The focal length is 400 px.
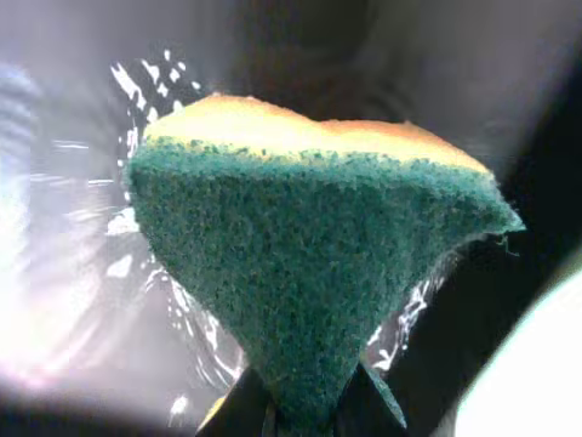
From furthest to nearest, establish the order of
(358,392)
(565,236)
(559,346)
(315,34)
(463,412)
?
(463,412) → (559,346) → (565,236) → (315,34) → (358,392)

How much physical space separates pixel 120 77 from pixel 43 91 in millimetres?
26

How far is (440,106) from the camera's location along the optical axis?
124mm

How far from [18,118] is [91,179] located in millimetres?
28

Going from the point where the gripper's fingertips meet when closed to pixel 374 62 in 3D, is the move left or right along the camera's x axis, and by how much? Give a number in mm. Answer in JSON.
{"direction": "right", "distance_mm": 23}

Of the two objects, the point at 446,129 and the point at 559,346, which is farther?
the point at 559,346

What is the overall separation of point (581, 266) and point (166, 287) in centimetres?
16.1

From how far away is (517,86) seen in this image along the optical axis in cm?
12.0

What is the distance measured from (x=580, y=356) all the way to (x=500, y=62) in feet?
0.43

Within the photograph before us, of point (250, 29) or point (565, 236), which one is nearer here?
point (250, 29)

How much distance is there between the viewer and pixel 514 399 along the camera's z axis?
0.18 meters

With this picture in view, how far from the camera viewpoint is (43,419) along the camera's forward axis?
0.19 meters

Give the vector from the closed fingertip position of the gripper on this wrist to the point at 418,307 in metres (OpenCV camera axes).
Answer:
(0.049, 0.002, 0.062)

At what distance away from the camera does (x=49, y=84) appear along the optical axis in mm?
125

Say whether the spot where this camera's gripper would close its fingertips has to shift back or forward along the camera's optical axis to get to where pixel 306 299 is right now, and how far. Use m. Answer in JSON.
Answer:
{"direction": "back", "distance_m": 0.036}

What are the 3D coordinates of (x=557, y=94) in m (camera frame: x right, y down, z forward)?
(0.084, -0.039, 0.120)

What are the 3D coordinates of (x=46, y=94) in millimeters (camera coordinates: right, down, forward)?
(-77, -39, 127)

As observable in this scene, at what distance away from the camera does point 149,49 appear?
0.393 ft

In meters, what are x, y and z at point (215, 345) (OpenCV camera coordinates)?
(-0.033, 0.055, 0.171)

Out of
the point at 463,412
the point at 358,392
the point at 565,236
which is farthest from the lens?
the point at 463,412

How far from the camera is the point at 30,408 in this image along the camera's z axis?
189 mm

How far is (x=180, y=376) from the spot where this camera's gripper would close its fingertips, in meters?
0.11

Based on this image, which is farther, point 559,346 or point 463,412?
point 463,412

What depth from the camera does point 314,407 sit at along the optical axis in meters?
0.07

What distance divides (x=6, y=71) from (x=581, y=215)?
0.647 feet

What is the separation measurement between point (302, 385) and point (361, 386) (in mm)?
10

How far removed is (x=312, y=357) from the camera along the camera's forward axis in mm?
64
